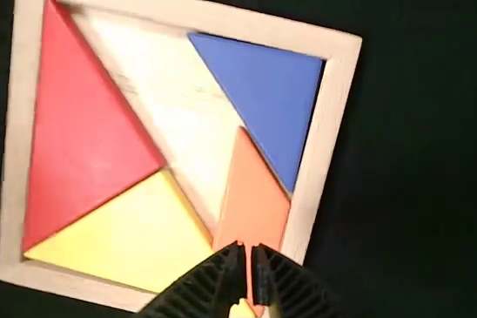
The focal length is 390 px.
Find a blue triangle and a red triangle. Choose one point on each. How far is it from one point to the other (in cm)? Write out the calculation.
Blue triangle: at (270, 83), depth ≈ 14.4 cm
Red triangle: at (93, 148), depth ≈ 15.3 cm
Offset across the image ≈ 7.2 cm
Depth offset = 15.3 - 14.4 = 0.9 cm
Straight-line distance = √(offset across the image² + depth offset²) = √(7.2² + 0.9²) = 7.3 cm
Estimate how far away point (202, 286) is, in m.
0.109
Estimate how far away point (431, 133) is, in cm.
14.7
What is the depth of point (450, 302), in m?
0.162
